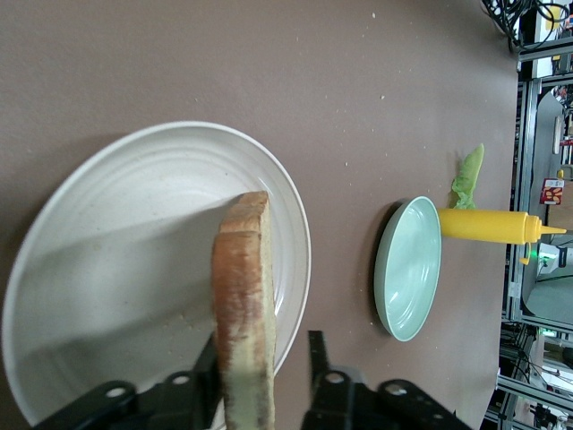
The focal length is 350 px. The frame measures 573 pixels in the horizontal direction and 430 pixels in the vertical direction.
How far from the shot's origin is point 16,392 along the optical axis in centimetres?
14.5

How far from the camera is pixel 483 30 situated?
764 mm

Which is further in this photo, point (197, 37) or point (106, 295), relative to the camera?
point (197, 37)

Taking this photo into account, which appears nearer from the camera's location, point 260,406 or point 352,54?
point 260,406

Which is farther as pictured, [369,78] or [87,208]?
[369,78]

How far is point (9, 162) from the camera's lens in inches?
6.18

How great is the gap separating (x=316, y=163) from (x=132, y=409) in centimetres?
26.4

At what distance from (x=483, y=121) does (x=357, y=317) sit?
666mm

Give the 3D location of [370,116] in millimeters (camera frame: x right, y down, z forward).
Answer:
(95, -119, 406)

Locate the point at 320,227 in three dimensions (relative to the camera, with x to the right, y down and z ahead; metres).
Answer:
(0.031, 0.009, 0.348)

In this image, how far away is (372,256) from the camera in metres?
0.442

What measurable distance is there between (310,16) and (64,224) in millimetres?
268

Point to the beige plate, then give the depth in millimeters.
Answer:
(135, 224), 191 millimeters

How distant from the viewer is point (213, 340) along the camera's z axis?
5.83 inches

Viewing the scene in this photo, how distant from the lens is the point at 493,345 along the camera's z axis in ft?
4.079

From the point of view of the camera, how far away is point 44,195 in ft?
0.554

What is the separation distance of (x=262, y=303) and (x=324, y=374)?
3.4 cm

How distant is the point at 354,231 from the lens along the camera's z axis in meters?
0.401
